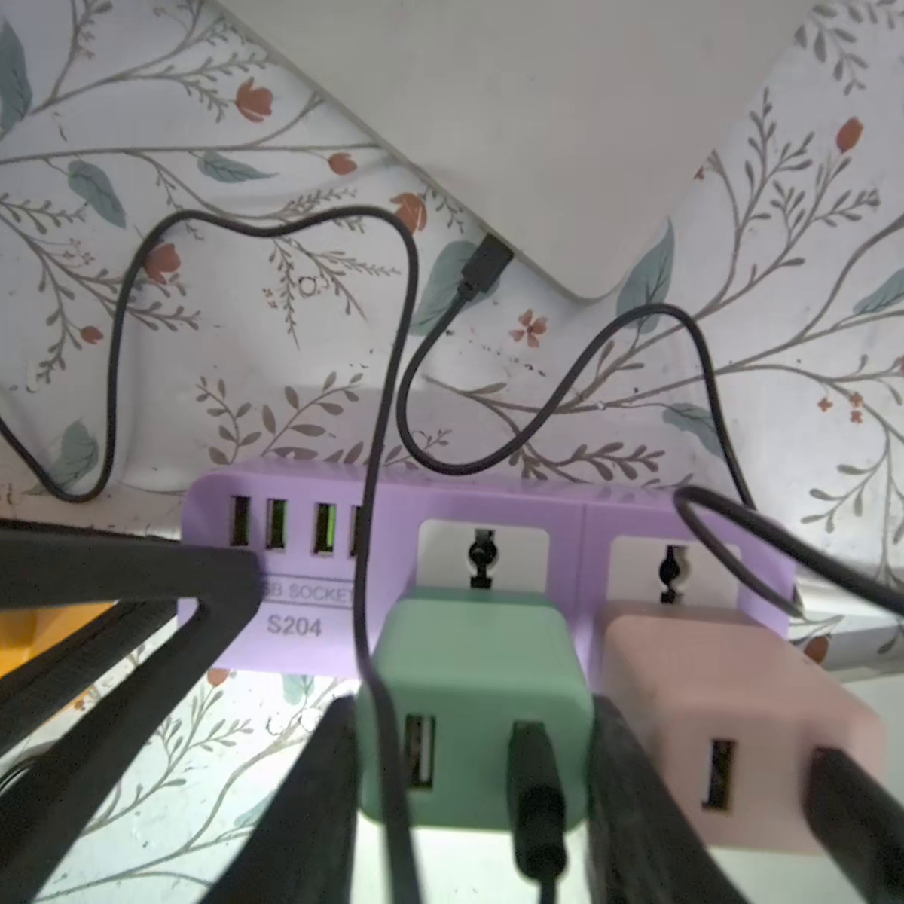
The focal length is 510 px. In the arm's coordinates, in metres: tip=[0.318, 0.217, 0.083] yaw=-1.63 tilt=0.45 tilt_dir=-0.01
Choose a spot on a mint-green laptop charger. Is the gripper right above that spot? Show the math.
Mint-green laptop charger: at (477, 666)
Where the gripper would land: (474, 731)
Gap right in the picture ≈ 0.000 m
Gap up in the picture ≈ 0.013 m
Picture right, in the arm's axes = (cos(yaw), sin(yaw)) = (cos(-1.63), sin(-1.63)) = (-0.059, -0.998)
Picture up, in the arm's axes = (-sin(yaw), cos(yaw)) = (0.998, -0.059)
Move = gap right × picture right + gap up × picture up = 0.000 × (-0.059, -0.998) + 0.013 × (0.998, -0.059) = (0.013, -0.001) m
Target = tip + move = (0.318, 0.217) + (0.013, -0.001) = (0.331, 0.216) m
Length of the move = √(0.013² + (-0.001)²) = 0.013 m
Lined up (within 0.02 m)? 0.013 < 0.02, so yes
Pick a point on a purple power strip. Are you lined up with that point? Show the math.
Purple power strip: at (569, 508)
Where the gripper would land: (474, 731)
Gap right in the picture ≈ 0.023 m
Gap up in the picture ≈ 0.034 m
Picture right, in the arm's axes = (cos(yaw), sin(yaw)) = (cos(-1.63), sin(-1.63)) = (-0.059, -0.998)
Picture up, in the arm's axes = (-sin(yaw), cos(yaw)) = (0.998, -0.059)
Move = gap right × picture right + gap up × picture up = 0.023 × (-0.059, -0.998) + 0.034 × (0.998, -0.059) = (0.033, -0.025) m
Target = tip + move = (0.318, 0.217) + (0.033, -0.025) = (0.351, 0.192) m
Length of the move = √(0.033² + (-0.025)²) = 0.041 m
Lined up (within 0.02 m)? 0.041 ≥ 0.02, so no
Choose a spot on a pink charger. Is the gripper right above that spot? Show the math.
Pink charger: at (733, 728)
Where the gripper would land: (474, 731)
Gap right in the picture ≈ 0.047 m
Gap up in the picture ≈ 0.003 m
Picture right, in the arm's axes = (cos(yaw), sin(yaw)) = (cos(-1.63), sin(-1.63)) = (-0.059, -0.998)
Picture up, in the arm's axes = (-sin(yaw), cos(yaw)) = (0.998, -0.059)
Move = gap right × picture right + gap up × picture up = 0.047 × (-0.059, -0.998) + 0.003 × (0.998, -0.059) = (0.000, -0.047) m
Target = tip + move = (0.318, 0.217) + (0.000, -0.047) = (0.318, 0.170) m
Length of the move = √(0.000² + (-0.047)²) = 0.047 m
Lined up (within 0.02 m)? 0.047 ≥ 0.02, so no
